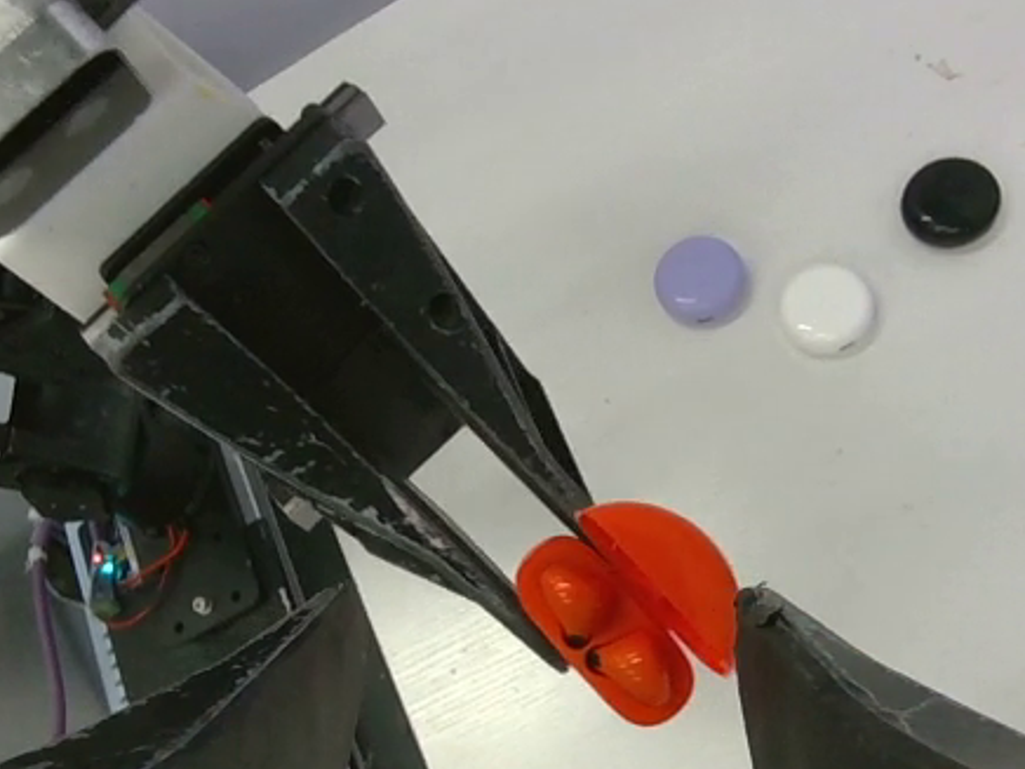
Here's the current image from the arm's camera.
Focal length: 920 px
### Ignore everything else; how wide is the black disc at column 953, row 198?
4.8 centimeters

